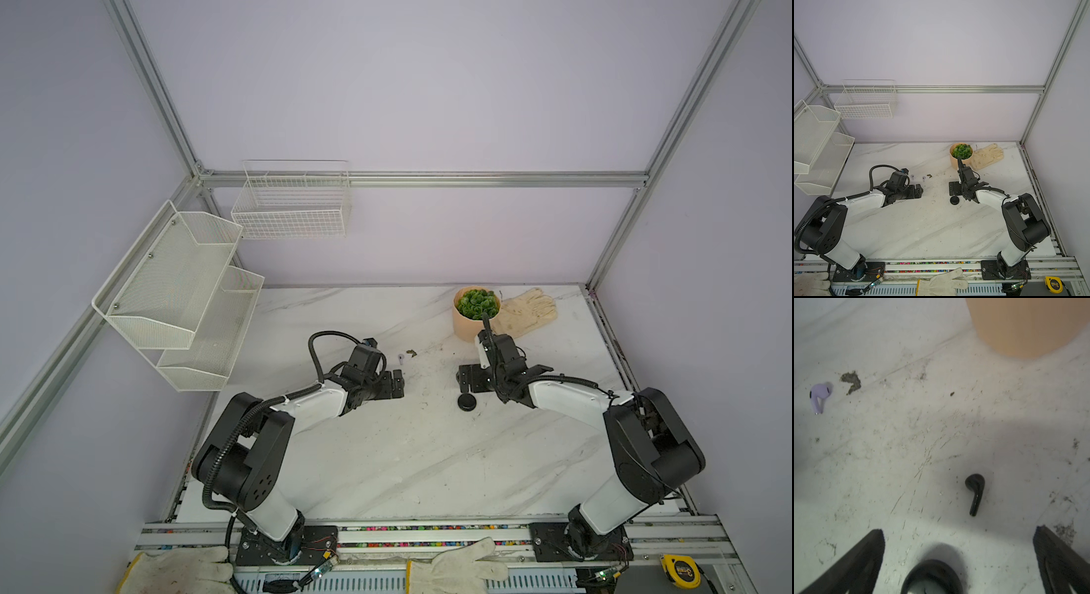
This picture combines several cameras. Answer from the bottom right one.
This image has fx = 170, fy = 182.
Q: Which way and how far, horizontally and vertically, to line the fingers up with the shut black case at (x=931, y=577)? Roughly is fine.
A: Left: 1 inch / down: 2 inches
Q: The black earbud at (x=977, y=491): still ahead of the fingertips after they advance 1 inch in the direction they face?
A: Yep
Q: is the gripper right of the black earbud at (x=977, y=491)
A: Nope
Q: what depth is the shut black case at (x=931, y=577) at
Roughly is fine.
A: 5 inches
